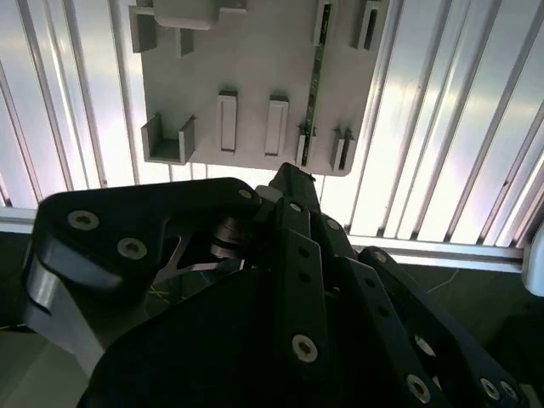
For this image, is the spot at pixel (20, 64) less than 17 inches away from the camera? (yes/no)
Yes.

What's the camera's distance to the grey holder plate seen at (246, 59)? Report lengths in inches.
11.6

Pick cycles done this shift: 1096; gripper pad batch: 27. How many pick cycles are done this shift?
1096 cycles

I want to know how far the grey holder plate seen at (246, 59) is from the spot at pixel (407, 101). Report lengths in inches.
6.1

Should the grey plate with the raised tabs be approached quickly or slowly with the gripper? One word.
Slowly

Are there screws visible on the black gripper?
Yes, several

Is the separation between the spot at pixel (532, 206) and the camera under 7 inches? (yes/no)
No.

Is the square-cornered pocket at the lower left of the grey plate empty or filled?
Looks empty

